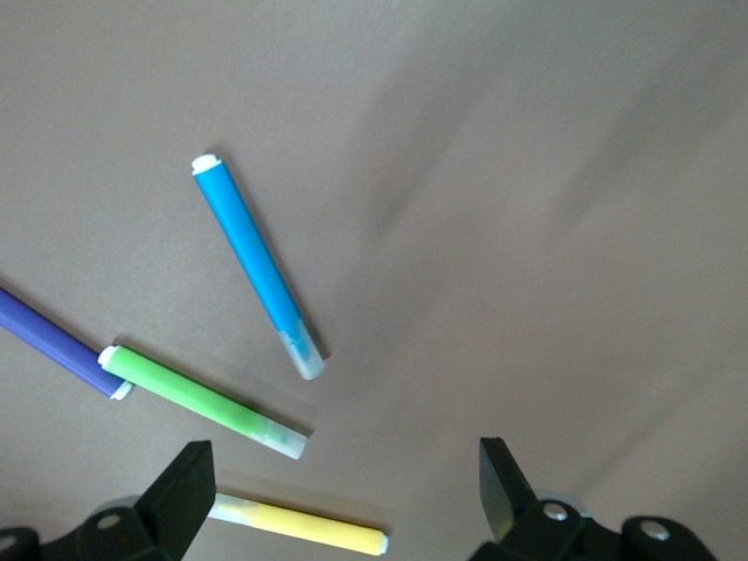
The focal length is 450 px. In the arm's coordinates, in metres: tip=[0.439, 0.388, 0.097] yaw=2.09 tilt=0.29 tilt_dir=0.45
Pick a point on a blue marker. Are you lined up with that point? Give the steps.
Blue marker: pixel (214, 180)
Where the gripper would land: (359, 314)
Offset right in the image: about -0.067 m
Offset up in the image: about 0.080 m
Image right, in the arm's axes = (cos(yaw), sin(yaw)) = (cos(2.09), sin(2.09)) = (-0.496, 0.868)
Image up, in the arm's axes = (-sin(yaw), cos(yaw)) = (-0.868, -0.496)
Move = offset right * image right + offset up * image up = -0.067 * (-0.496, 0.868) + 0.080 * (-0.868, -0.496) = (-0.036, -0.098) m
Target = tip + move = (0.439, 0.388) + (-0.036, -0.098) = (0.403, 0.290) m
Distance to move = sqrt((-0.036)^2 + (-0.098)^2) = 0.104 m
Lined up (within 0.02 m)? 0.104 >= 0.02, so no
